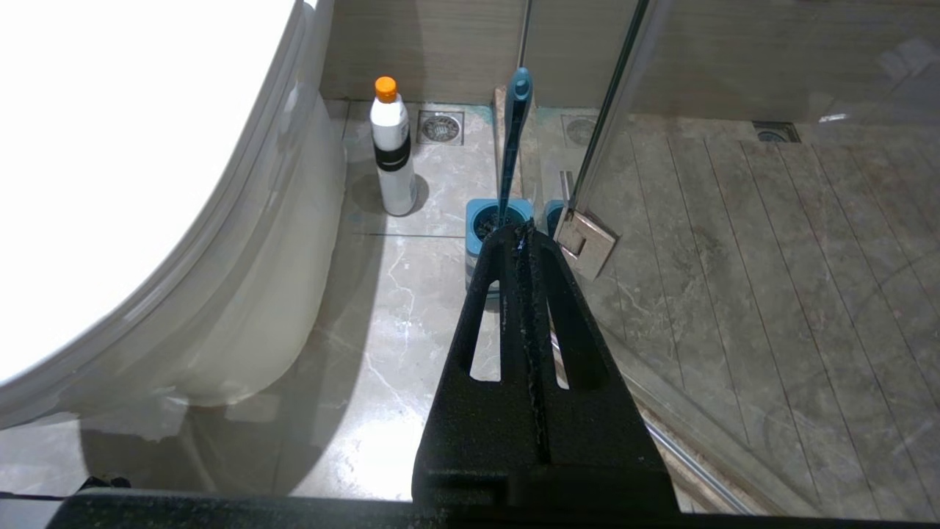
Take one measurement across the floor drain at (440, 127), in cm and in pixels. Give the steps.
Actual size ≈ 8.5 cm
Opposite edges: (419, 127), (461, 128)
Apparent size = √((461 − 419)² + (128 − 127)²) = 42 px
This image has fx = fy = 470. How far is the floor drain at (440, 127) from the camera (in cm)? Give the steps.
Distance from the camera = focal length × actual size ÷ apparent size = 470 × 8.5 ÷ 42 = 95.1 cm
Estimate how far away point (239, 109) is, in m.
0.440
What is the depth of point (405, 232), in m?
0.832
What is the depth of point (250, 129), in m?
0.423
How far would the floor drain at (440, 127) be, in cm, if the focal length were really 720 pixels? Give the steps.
Distance from the camera = focal length × actual size ÷ apparent size = 720 × 8.5 ÷ 42 = 145.7 cm
